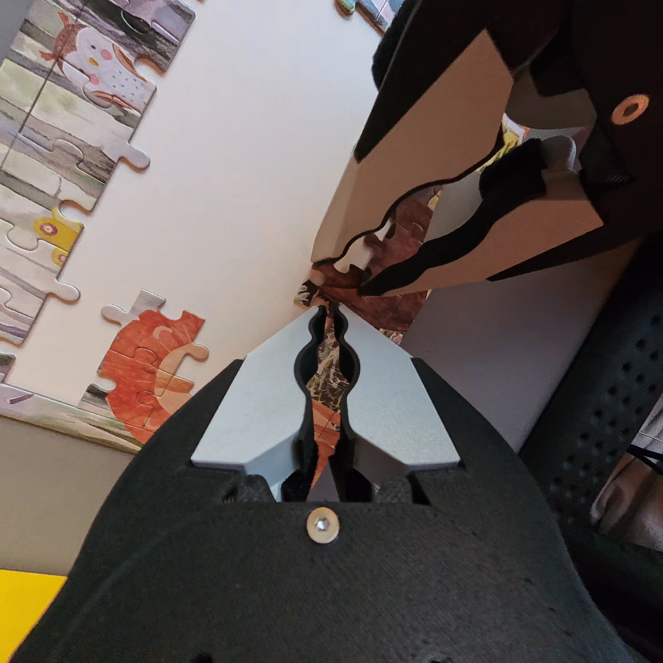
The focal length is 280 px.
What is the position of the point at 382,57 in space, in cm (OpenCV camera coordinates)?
(1.5, -7.9, 8.1)

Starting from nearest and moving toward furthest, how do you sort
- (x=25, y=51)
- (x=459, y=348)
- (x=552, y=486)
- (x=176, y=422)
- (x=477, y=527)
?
(x=477, y=527) < (x=176, y=422) < (x=25, y=51) < (x=459, y=348) < (x=552, y=486)

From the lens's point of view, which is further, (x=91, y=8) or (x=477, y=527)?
(x=91, y=8)

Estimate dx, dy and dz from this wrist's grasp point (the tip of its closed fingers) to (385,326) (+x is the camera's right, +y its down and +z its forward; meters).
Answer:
(0.035, 0.011, 0.025)

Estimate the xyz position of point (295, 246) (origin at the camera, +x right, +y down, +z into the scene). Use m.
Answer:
(-0.020, -0.046, 0.151)

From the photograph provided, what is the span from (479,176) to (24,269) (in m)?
0.208

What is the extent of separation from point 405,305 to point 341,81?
123 mm

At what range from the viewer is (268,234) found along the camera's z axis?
0.146m

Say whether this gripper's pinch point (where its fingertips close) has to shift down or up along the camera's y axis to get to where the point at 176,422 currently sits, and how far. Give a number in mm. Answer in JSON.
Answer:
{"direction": "down", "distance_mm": 39}

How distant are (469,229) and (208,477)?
12.2 centimetres

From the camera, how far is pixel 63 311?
129 millimetres

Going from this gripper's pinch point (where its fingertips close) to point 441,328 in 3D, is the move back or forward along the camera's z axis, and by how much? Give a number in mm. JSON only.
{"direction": "forward", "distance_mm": 37}

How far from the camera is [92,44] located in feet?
0.366

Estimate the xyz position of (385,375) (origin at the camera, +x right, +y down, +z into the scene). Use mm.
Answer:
(17, 14, 89)

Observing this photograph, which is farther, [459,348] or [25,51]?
[459,348]

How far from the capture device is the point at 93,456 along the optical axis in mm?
145

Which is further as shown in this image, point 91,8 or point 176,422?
point 91,8

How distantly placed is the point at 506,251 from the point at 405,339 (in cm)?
8.8

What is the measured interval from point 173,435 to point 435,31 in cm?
11.3

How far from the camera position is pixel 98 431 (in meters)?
0.143

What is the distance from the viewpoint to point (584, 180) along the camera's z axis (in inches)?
3.37

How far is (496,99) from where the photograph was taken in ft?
0.226

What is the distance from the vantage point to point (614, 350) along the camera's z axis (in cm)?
21.9

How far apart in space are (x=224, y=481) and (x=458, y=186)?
0.520 ft

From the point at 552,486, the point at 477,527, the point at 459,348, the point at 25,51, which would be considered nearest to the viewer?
the point at 477,527

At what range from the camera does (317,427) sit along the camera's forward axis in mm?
179

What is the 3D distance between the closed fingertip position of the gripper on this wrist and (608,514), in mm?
395
